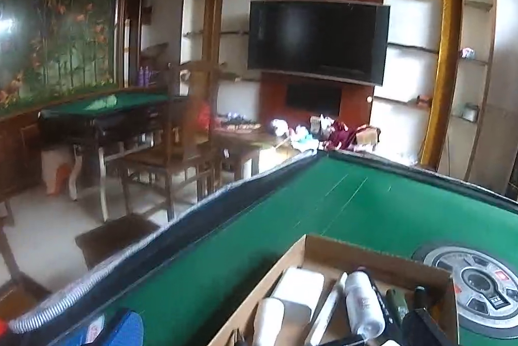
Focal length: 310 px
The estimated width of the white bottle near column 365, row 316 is 3.3 centimetres.
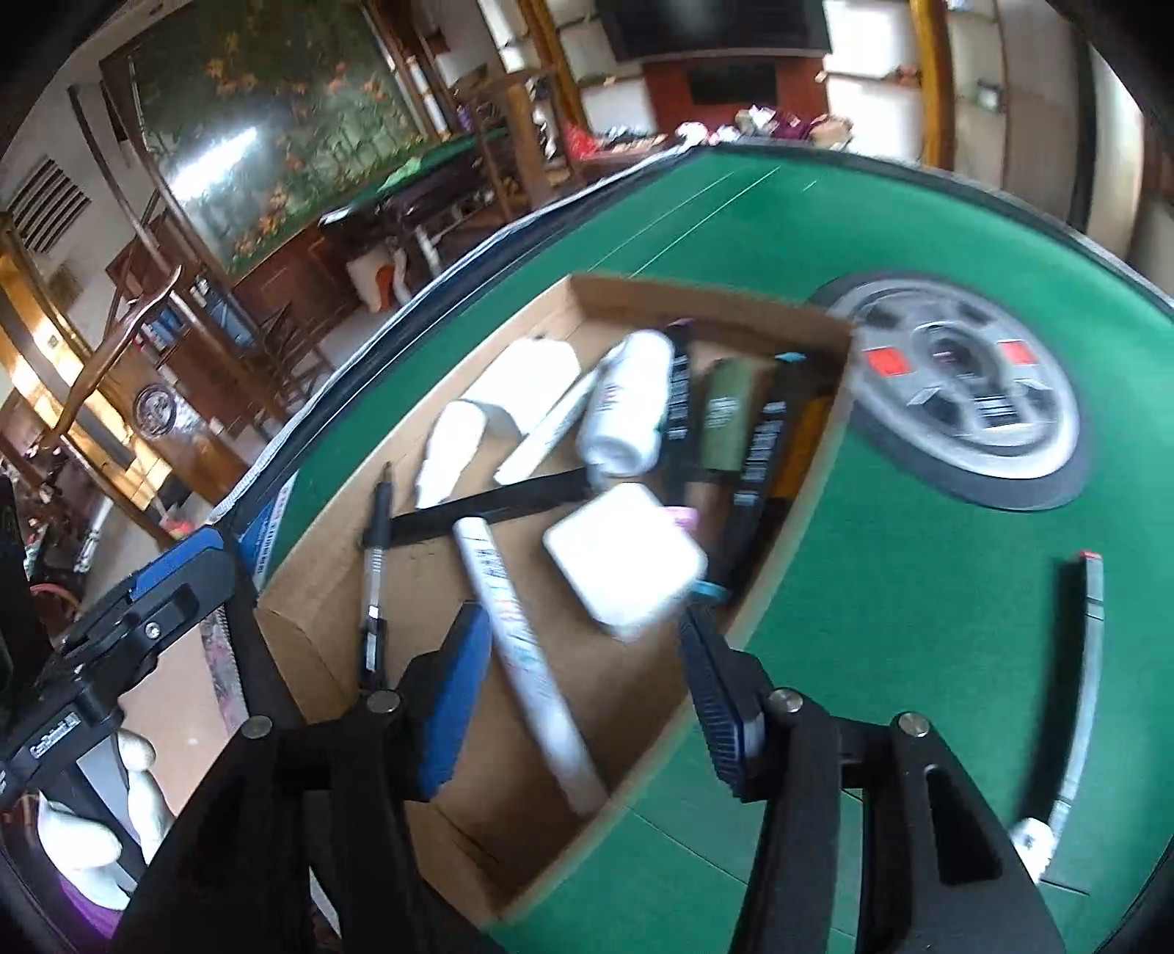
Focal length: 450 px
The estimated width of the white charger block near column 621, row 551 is 4.7 centimetres.
